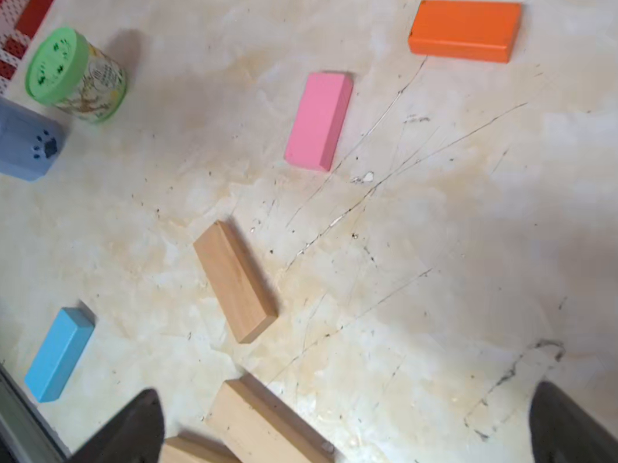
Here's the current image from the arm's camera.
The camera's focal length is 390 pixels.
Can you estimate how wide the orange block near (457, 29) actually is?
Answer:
~3.3 cm
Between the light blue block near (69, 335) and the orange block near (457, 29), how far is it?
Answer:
~33.9 cm
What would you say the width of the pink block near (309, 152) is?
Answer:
~3.2 cm
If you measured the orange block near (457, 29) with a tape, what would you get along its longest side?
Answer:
~6.1 cm
